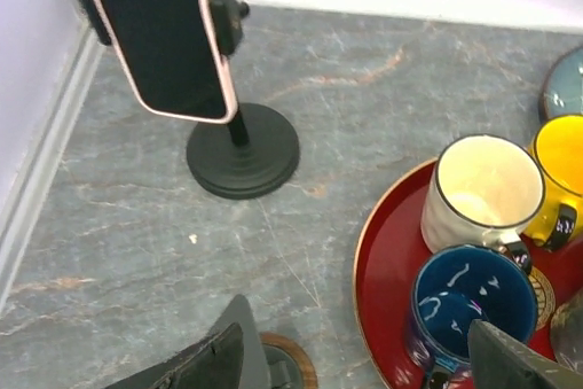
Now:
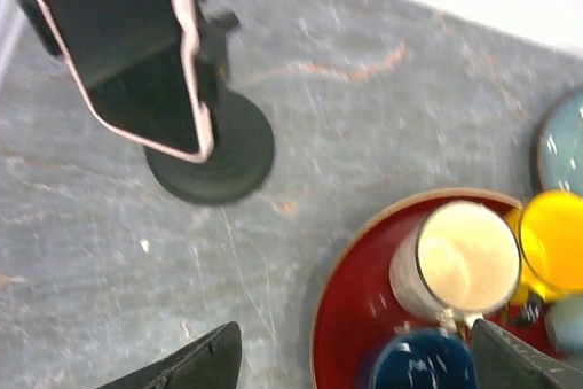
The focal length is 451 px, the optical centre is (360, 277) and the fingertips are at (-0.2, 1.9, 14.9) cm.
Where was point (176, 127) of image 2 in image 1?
[204, 89]
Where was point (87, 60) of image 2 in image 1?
[130, 37]
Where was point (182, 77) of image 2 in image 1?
[202, 26]
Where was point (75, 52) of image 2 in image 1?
[121, 35]
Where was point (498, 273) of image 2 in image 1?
[524, 192]
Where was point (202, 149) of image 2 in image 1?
[228, 110]
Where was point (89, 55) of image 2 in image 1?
[132, 33]
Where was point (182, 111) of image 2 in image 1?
[207, 68]
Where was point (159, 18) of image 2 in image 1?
out of view
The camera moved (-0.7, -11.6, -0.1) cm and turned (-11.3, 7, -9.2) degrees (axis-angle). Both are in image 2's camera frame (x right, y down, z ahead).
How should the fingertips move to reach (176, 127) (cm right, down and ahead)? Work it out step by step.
Same point in image 1: (204, 89)
Lens distortion: small
With the camera's turn undone = (204, 89) rotated by (11.3, -7, 9.2) degrees = (162, -73)
Shift in y = -73 - 127 = -200 px
Pixels from centre = -73 - 277 = -350 px
Depth = (focal length × move down - pixels from centre × move ahead) / shift = (451 × (-11.6) - (-350) × (-0.1)) / (-200) = (-5231.6 - 35) / (-200) = -5266.6 / (-200) = 26.3 cm
Right of the camera = (x - centre x) × depth / focal length = (176 - 360) × 26.3 / 451 = -10.7 cm
Down from the camera = (y - centre y) × depth / focal length = (127 - 277) × 26.3 / 451 = -8.7 cm
Offset = (right, down, depth) - fingertips = (-10.7, -8.7, 26.3) - (-0.2, 1.9, 14.9) = (-10.5, -10.6, 11.4) cm
Would the fingertips close on that exact spot? no
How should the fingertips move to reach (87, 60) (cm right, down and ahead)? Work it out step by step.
Same point in image 1: (130, 37)
Lens distortion: small
With the camera's turn undone = (130, 37) rotated by (11.3, -7, 9.2) degrees = (72, -168)
Shift in y = -168 - 60 = -228 px
Pixels from centre = -168 - 277 = -445 px
Depth = (focal length × move down - pixels from centre × move ahead) / shift = (451 × (-11.6) - (-445) × (-0.1)) / (-228) = (-5231.6 - 44.5) / (-228) = -5276.1 / (-228) = 23.1 cm
Right of the camera ≈ -14.2 cm
Down from the camera ≈ -11.3 cm
Offset = (right, down, depth) - fingertips = (-14.2, -11.3, 23.1) - (-0.2, 1.9, 14.9) = (-14.0, -13.2, 8.2) cm
Would the fingertips close on that exact spot? no
